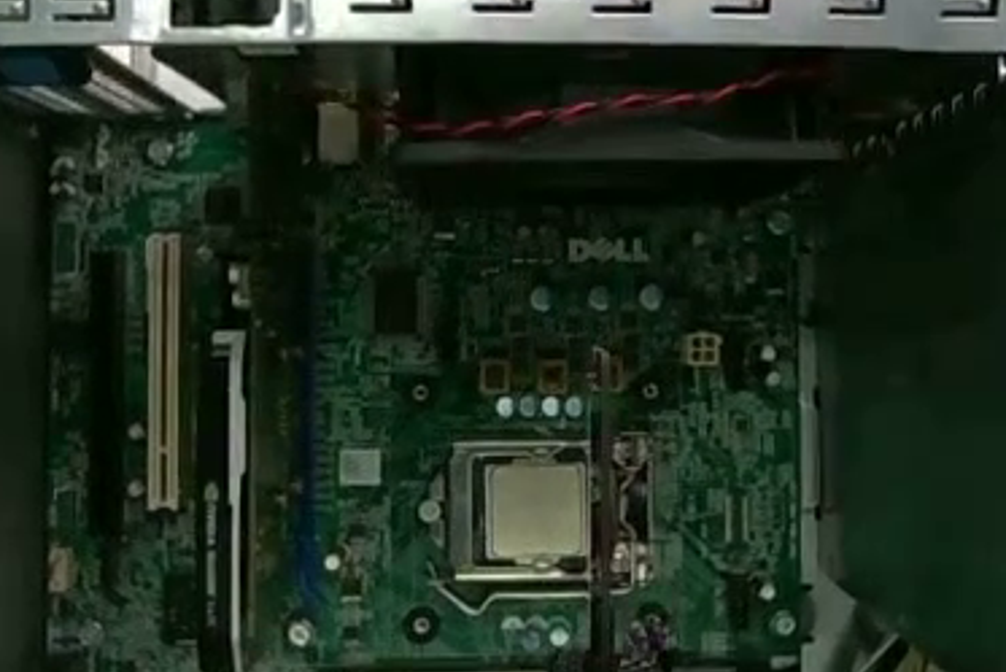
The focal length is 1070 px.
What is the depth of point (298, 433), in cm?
32.0
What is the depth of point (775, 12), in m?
0.198
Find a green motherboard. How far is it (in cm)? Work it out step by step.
Location: (484, 349)
Endpoints: (49, 487), (799, 487)
Size in pixels = 799 - 49 = 750 px
Real size ~ 24.3 cm
Depth = focal length * real size / size in pixels = 1070 * 24.3 / 750 = 34.7 cm
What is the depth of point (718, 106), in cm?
21.0
